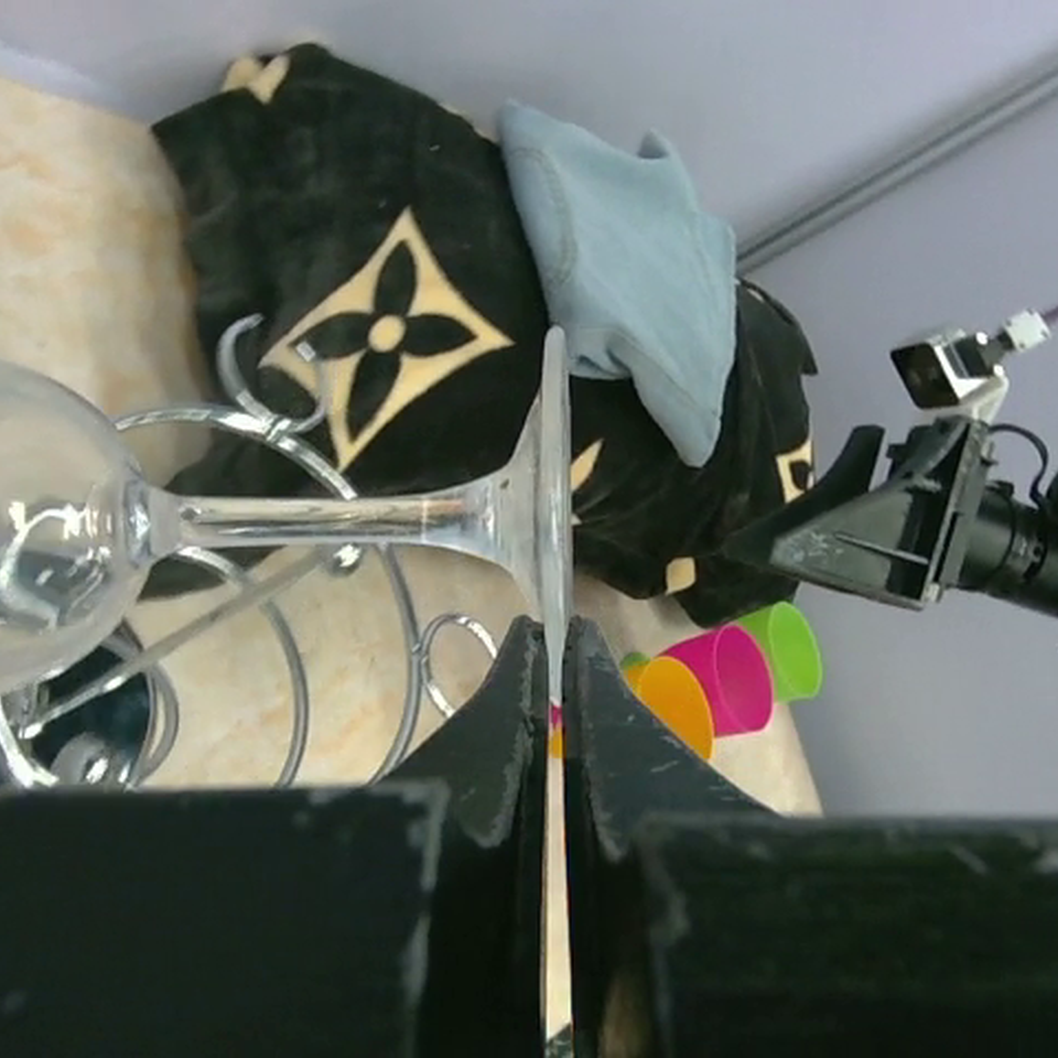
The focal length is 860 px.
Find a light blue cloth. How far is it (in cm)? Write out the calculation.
Location: (635, 265)
Edge pixels: (599, 139), (701, 463)
Span in the image = √((701 − 599)² + (463 − 139)²) = 340 px
Physical span ≈ 24.8 cm
Distance from the camera = focal length × physical span ÷ span in the image = 860 × 24.8 ÷ 340 = 62.7 cm
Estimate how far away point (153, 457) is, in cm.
53.4
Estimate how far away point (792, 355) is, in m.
0.88
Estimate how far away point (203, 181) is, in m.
0.56
